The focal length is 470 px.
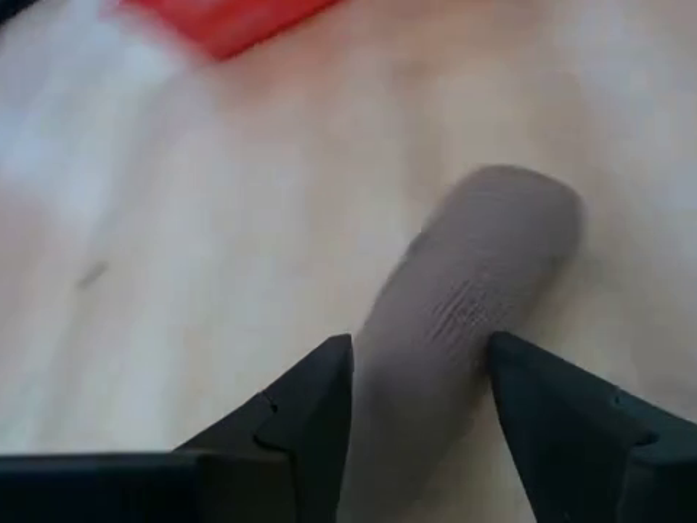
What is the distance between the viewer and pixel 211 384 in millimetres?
180

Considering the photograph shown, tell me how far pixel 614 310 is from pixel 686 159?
5.3cm

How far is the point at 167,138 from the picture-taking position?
0.905ft

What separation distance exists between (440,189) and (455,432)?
0.088m

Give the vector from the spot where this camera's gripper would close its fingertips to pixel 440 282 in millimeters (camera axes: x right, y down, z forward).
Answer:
(7, -15, 14)

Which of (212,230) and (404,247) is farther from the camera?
(212,230)

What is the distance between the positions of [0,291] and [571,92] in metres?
0.316

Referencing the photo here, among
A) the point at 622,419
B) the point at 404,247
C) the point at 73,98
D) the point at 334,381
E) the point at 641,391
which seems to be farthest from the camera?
the point at 73,98

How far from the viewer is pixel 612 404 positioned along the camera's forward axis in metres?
0.066

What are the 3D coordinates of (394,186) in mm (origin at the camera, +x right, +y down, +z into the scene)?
(18, -29, 182)

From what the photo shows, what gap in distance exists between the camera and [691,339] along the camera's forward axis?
11.4cm

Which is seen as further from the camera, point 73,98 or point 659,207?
point 73,98

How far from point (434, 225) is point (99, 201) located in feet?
0.726

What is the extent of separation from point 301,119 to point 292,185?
3.9 cm

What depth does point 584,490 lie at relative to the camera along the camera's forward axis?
0.064 m

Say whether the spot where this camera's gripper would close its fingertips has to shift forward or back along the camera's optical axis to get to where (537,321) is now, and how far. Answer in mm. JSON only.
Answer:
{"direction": "forward", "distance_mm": 25}

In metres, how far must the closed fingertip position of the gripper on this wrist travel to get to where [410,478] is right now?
0.036

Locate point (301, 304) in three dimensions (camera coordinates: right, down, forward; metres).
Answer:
(-0.017, 0.016, 0.177)

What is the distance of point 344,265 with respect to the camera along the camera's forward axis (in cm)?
17.6

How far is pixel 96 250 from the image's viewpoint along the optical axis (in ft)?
0.842

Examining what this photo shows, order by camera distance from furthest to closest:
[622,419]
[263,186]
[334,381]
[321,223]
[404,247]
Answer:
1. [263,186]
2. [321,223]
3. [404,247]
4. [334,381]
5. [622,419]

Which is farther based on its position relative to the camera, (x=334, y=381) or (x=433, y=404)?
(x=433, y=404)

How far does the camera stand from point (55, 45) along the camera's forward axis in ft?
1.433

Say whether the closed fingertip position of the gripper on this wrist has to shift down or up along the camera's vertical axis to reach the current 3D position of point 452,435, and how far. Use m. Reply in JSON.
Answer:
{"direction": "down", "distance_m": 0.024}

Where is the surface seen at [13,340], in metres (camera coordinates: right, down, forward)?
(-0.174, 0.041, 0.254)

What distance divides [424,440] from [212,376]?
0.317ft

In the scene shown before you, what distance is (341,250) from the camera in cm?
18.0
